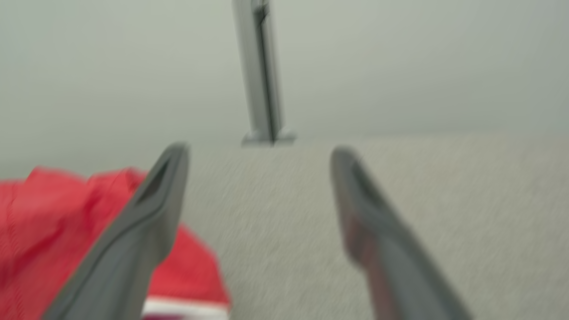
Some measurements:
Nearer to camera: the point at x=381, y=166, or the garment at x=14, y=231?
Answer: the garment at x=14, y=231
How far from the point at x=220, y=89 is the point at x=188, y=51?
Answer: 3.7 inches
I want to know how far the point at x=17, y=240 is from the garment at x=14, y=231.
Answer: 0.2 inches
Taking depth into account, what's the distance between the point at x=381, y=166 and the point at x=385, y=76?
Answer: 13.9 inches
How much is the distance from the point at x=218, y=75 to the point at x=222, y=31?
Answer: 3.3 inches
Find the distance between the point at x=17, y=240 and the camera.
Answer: 7.6 inches
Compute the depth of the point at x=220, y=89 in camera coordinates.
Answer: 28.1 inches
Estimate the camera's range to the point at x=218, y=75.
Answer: 27.6 inches
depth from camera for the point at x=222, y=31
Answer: 26.1 inches
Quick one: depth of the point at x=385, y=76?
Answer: 26.7 inches
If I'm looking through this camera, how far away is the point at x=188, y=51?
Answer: 26.9 inches
